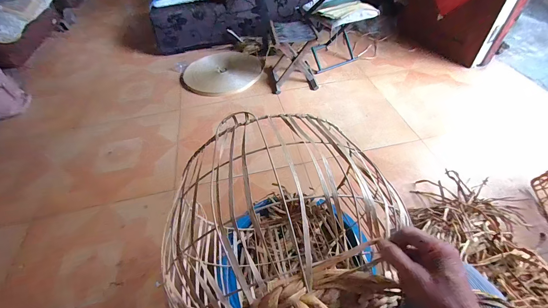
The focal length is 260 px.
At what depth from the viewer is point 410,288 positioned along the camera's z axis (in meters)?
0.333

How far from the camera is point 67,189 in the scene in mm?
1157

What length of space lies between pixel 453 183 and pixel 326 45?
50.58 inches

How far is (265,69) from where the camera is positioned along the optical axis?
1.731m

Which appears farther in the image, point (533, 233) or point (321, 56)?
point (321, 56)

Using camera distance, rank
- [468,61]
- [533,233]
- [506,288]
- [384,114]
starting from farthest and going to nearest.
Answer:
1. [468,61]
2. [384,114]
3. [533,233]
4. [506,288]

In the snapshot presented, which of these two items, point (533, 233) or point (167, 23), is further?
point (167, 23)

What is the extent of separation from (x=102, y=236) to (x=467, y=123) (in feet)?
6.387

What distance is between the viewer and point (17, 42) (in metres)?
1.684

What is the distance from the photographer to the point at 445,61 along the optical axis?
177.4cm

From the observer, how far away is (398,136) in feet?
4.334

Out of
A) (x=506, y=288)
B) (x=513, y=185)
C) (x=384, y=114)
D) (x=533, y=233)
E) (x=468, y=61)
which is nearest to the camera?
(x=506, y=288)

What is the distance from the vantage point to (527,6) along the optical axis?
1.893 metres

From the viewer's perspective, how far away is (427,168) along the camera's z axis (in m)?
1.145

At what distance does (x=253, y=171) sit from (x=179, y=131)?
1.536ft

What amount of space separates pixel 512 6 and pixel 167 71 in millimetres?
2051

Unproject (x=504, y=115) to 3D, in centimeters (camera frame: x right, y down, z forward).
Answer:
(127.7, -21.3, 144.3)

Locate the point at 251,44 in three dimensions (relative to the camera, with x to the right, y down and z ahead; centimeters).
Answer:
(-16.0, -76.3, 181.8)

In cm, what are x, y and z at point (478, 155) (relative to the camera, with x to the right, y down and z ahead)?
(118.5, 1.1, 150.6)

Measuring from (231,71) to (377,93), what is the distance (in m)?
0.945

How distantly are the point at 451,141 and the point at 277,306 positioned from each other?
5.477 feet

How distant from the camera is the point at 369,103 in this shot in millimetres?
1472

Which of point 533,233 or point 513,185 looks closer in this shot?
point 533,233
